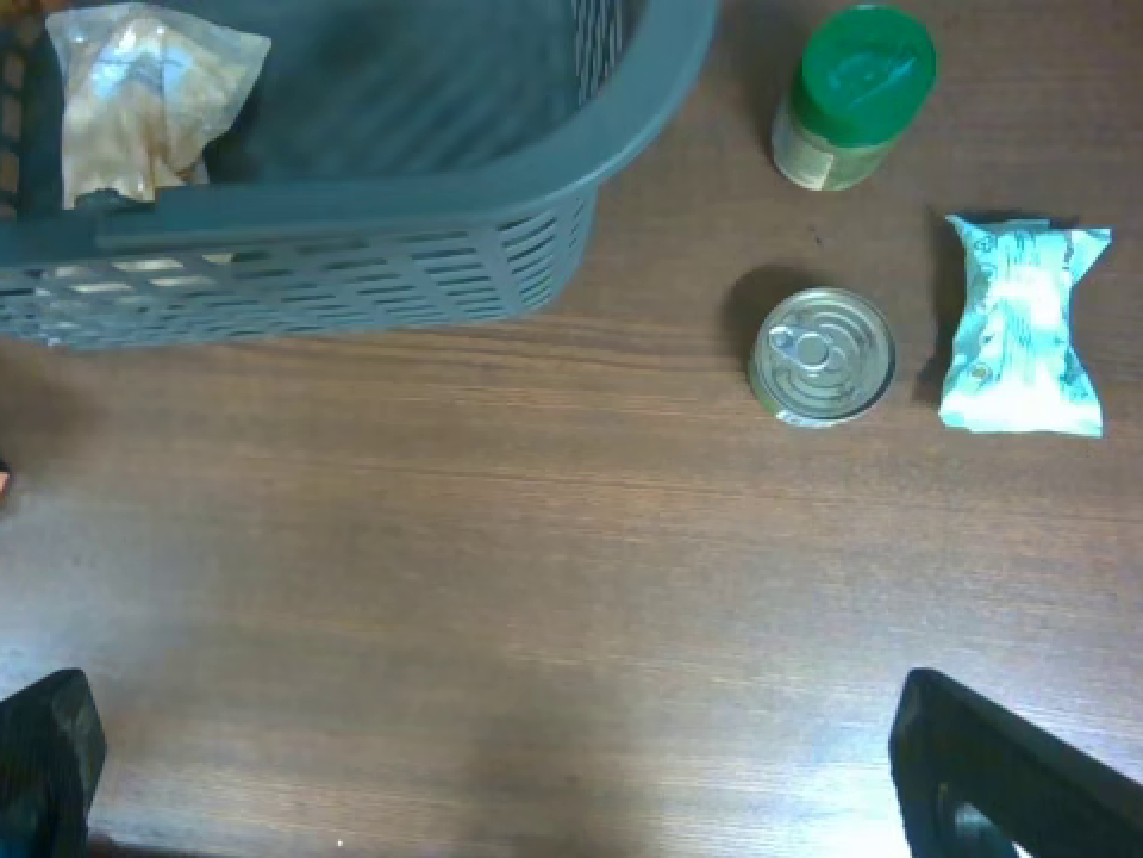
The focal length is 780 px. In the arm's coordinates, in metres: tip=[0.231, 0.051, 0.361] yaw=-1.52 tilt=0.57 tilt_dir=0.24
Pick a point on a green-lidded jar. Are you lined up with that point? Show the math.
Green-lidded jar: at (865, 79)
Going straight down, the gripper lands at: (578, 567)
Gap right in the image: about 0.151 m
Gap up in the image: about 0.248 m
Image right, in the arm's axes = (cos(yaw), sin(yaw)) = (cos(-1.52), sin(-1.52)) = (0.051, -0.999)
Image up, in the arm's axes = (-sin(yaw), cos(yaw)) = (0.999, 0.051)
Move = gap right * image right + gap up * image up = 0.151 * (0.051, -0.999) + 0.248 * (0.999, 0.051) = (0.255, -0.138) m
New position = tip + move = (0.231, 0.051) + (0.255, -0.138) = (0.486, -0.087) m
Length of the move = sqrt(0.255^2 + (-0.138)^2) = 0.290 m
Lined up (within 0.02 m)? 0.290 >= 0.02, so no
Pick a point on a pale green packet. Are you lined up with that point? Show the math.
Pale green packet: at (1017, 389)
Going straight down, the gripper lands at: (578, 567)
Gap right in the image: about 0.239 m
Gap up in the image: about 0.097 m
Image right, in the arm's axes = (cos(yaw), sin(yaw)) = (cos(-1.52), sin(-1.52)) = (0.051, -0.999)
Image up, in the arm's axes = (-sin(yaw), cos(yaw)) = (0.999, 0.051)
Move = gap right * image right + gap up * image up = 0.239 * (0.051, -0.999) + 0.097 * (0.999, 0.051) = (0.109, -0.234) m
New position = tip + move = (0.231, 0.051) + (0.109, -0.234) = (0.340, -0.183) m
Length of the move = sqrt(0.109^2 + (-0.234)^2) = 0.258 m
Lined up (within 0.02 m)? 0.258 >= 0.02, so no
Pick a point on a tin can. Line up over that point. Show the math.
Tin can: at (822, 356)
Going straight down, the gripper lands at: (578, 567)
Gap right in the image: about 0.137 m
Gap up in the image: about 0.118 m
Image right, in the arm's axes = (cos(yaw), sin(yaw)) = (cos(-1.52), sin(-1.52)) = (0.051, -0.999)
Image up, in the arm's axes = (-sin(yaw), cos(yaw)) = (0.999, 0.051)
Move = gap right * image right + gap up * image up = 0.137 * (0.051, -0.999) + 0.118 * (0.999, 0.051) = (0.125, -0.131) m
New position = tip + move = (0.231, 0.051) + (0.125, -0.131) = (0.356, -0.080) m
Length of the move = sqrt(0.125^2 + (-0.131)^2) = 0.181 m
Already lined up (within 0.02 m)? 0.181 >= 0.02, so no
